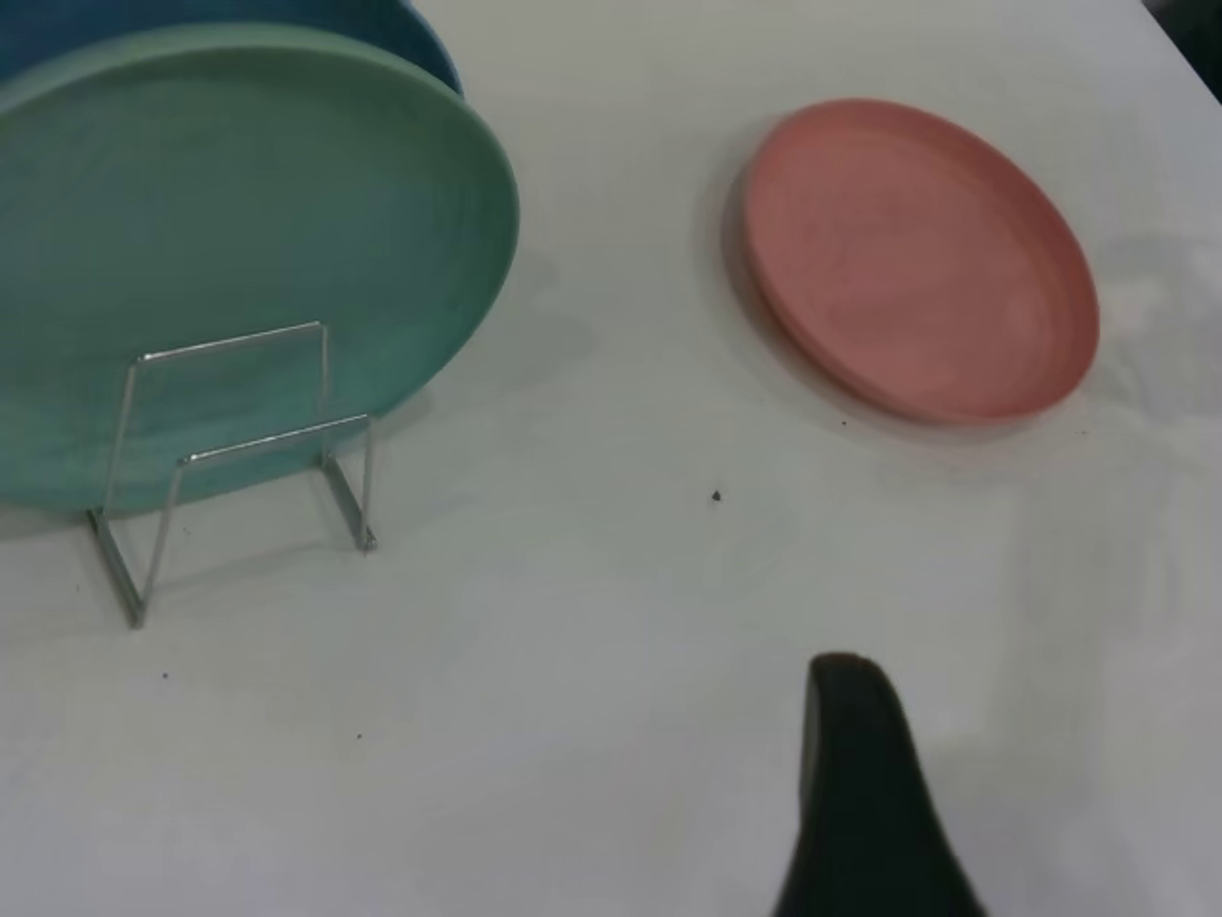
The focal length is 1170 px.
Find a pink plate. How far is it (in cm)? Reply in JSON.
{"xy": [919, 266], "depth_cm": 60.9}
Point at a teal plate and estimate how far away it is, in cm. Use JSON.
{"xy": [210, 182], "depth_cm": 33.6}
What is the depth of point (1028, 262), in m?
0.634
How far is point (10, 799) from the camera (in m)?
0.363
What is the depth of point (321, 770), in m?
0.396
